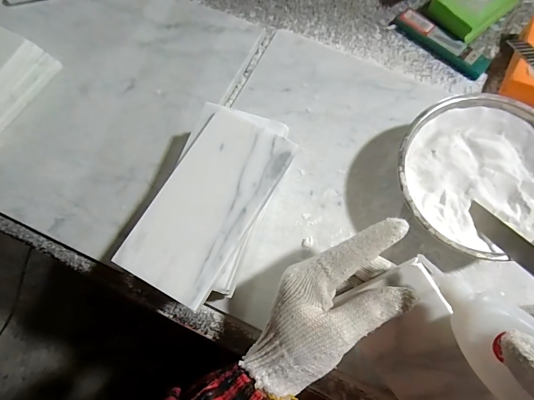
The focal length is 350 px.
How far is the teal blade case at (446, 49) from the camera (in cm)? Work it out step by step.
Edge pixels: (397, 14), (485, 72)
Real span ≈ 11.8 cm
Span in the image = √((485 − 397)² + (72 − 14)²) = 105 px
Depth = focal length × real span ÷ span in the image = 350 × 11.8 ÷ 105 = 39.3 cm
